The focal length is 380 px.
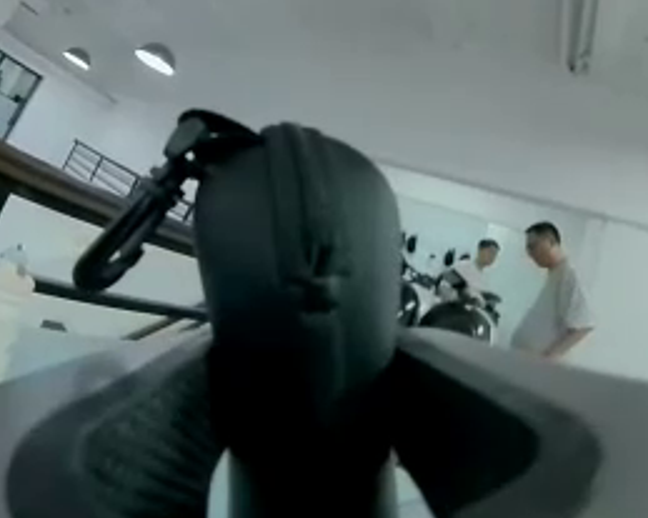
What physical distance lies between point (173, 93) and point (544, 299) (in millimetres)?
5534

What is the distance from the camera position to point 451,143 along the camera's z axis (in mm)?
3403

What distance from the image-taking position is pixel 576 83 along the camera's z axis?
2894mm

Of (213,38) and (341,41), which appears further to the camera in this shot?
(213,38)

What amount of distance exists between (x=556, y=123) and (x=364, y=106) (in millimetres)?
1950

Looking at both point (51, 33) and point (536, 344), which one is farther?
point (51, 33)

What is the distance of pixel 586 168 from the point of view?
283.9 cm

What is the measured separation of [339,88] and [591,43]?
2.618m

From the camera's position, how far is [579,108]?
2.886 meters

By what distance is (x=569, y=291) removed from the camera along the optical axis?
6.283 ft

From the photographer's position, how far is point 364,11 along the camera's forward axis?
348.7cm

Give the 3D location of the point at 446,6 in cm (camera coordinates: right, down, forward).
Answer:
(121.2, -229.7, 291.6)

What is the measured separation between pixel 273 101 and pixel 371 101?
130.9 centimetres

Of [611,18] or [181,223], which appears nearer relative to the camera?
[181,223]

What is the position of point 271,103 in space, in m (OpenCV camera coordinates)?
(-0.650, -1.899, 4.345)

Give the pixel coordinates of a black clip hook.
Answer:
(148, 216)

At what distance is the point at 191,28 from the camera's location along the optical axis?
4.906 m

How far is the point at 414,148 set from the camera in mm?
3559
